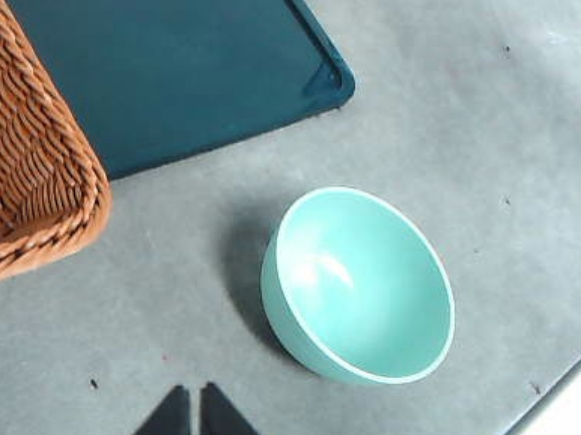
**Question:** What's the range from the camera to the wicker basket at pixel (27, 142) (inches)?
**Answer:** The wicker basket at pixel (27, 142) sits about 13.9 inches away.

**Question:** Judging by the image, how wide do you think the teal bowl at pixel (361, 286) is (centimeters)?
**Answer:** Probably around 11.8 centimeters.

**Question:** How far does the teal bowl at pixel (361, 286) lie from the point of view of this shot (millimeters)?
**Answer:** Its depth is about 451 millimeters.

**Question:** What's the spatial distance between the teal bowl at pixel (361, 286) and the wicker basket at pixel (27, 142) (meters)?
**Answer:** 0.234 meters

